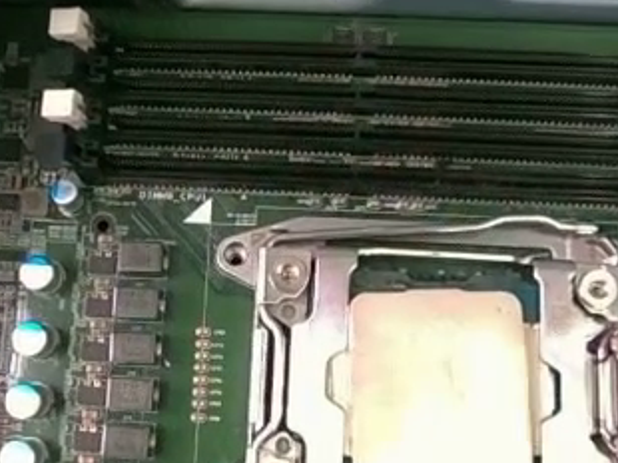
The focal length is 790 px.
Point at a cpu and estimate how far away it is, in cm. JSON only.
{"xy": [435, 388], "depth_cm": 17.0}
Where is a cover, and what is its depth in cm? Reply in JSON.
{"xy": [605, 392], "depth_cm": 17.1}
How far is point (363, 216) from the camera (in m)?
0.186
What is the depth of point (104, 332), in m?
0.183
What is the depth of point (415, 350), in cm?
17.2
